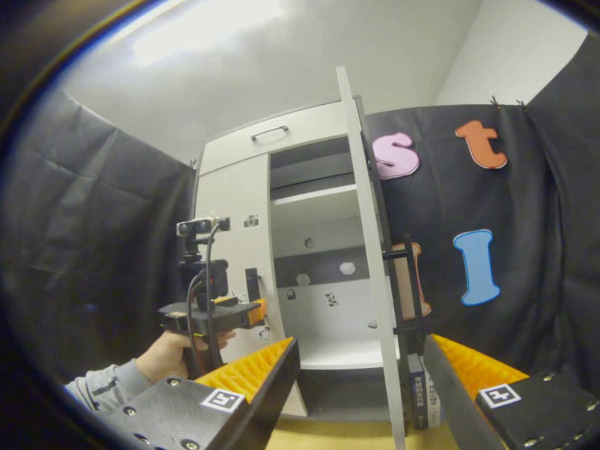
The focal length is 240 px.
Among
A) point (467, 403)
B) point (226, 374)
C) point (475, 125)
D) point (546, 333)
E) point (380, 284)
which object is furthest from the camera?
point (475, 125)

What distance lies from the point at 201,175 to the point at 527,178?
39.34 inches

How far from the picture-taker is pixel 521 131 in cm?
49.0

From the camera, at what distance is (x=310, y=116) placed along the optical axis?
0.579 metres

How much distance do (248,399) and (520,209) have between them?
2.608ft

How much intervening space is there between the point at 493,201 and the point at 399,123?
0.423 m

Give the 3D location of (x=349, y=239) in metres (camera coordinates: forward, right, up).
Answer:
(0.678, 0.144, -0.048)

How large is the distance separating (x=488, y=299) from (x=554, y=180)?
0.522 m

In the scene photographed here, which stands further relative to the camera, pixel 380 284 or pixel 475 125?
pixel 475 125

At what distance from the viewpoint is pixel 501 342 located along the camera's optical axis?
418 millimetres

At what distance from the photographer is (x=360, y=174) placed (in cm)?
22.2

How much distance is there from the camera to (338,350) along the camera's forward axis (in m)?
0.549

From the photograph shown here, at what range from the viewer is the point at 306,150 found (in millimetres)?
599

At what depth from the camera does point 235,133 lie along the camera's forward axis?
63.4 centimetres

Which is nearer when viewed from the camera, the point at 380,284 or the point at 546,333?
the point at 380,284

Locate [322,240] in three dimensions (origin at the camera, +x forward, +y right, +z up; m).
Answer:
(0.692, 0.067, -0.050)

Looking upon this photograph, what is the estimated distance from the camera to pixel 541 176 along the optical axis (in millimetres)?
433

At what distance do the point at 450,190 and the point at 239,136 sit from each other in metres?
0.641

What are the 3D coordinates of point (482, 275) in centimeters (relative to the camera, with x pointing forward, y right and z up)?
(49.2, 50.0, -15.5)

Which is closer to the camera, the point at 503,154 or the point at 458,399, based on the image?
the point at 458,399

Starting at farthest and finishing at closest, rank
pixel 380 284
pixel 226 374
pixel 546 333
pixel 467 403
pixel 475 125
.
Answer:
pixel 475 125, pixel 546 333, pixel 380 284, pixel 226 374, pixel 467 403

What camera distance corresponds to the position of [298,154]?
618mm

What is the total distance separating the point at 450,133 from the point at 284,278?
76.6 cm
